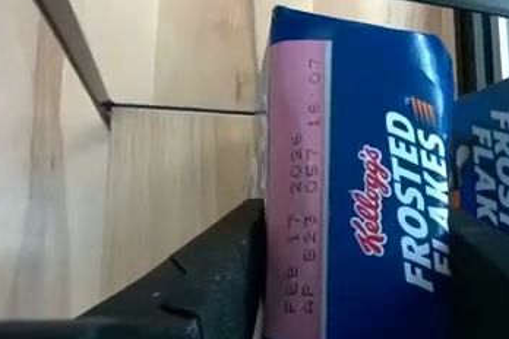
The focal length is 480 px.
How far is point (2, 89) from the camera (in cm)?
22.9
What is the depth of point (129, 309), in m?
0.060
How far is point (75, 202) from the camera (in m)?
0.231
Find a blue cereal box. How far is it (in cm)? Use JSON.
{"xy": [357, 103], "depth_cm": 9.2}
